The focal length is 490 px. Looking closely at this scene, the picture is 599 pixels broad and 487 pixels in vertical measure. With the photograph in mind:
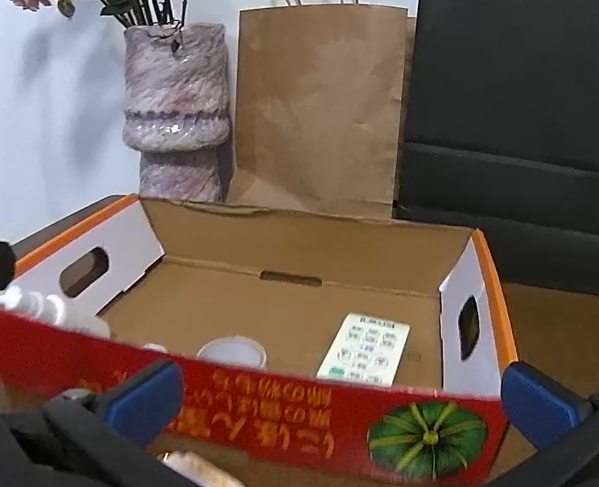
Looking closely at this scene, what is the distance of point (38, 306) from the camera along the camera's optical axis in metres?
0.268

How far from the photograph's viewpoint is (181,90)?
0.513 metres

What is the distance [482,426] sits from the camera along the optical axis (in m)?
0.207

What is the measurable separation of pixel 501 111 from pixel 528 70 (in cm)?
4.7

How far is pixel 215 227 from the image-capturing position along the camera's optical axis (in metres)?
0.460

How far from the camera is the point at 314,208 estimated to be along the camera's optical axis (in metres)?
0.543

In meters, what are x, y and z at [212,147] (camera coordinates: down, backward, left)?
(-0.117, -0.591, 0.108)

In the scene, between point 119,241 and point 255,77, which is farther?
point 255,77

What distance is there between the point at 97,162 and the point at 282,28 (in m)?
0.386

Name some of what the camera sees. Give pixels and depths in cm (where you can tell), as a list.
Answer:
- round white lid (232,352)
- white remote control (365,348): 31.8 cm

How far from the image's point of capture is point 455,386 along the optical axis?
11.21 inches

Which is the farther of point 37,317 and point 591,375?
point 591,375

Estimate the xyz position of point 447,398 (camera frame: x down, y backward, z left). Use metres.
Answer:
(0.070, -0.205, -0.066)

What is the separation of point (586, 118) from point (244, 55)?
15.26 inches

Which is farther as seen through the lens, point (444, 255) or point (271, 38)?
point (271, 38)

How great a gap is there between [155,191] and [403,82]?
314 mm

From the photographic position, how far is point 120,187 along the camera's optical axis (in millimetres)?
731

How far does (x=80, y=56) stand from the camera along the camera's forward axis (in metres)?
0.673
